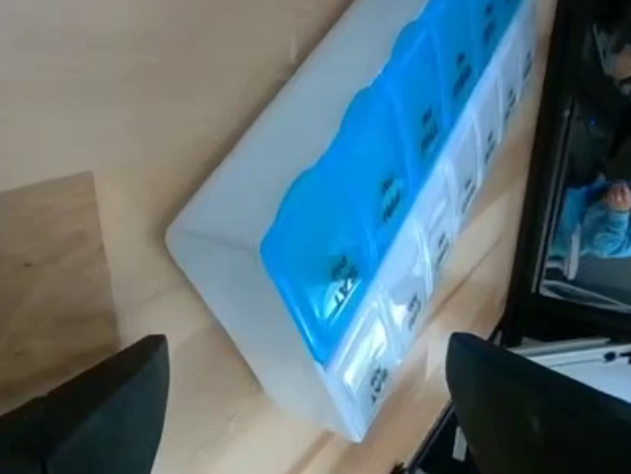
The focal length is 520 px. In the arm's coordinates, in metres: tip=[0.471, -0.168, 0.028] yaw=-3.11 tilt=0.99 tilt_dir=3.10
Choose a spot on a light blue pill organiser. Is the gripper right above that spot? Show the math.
Light blue pill organiser: at (314, 230)
Going straight down, the gripper lands at: (264, 339)
Gap right in the picture ≈ 0.010 m
Gap up in the picture ≈ 0.025 m
Picture right, in the arm's axes = (cos(yaw), sin(yaw)) = (cos(-3.11), sin(-3.11)) = (-1.000, -0.032)
Picture up, in the arm's axes = (-sin(yaw), cos(yaw)) = (0.032, -1.000)
Move = gap right × picture right + gap up × picture up = 0.010 × (-1.000, -0.032) + 0.025 × (0.032, -1.000) = (-0.009, -0.025) m
Target = tip + move = (0.471, -0.168) + (-0.009, -0.025) = (0.462, -0.193) m
Length of the move = √((-0.009)² + (-0.025)²) = 0.027 m
Lined up (within 0.02 m)? 0.027 ≥ 0.02, so no
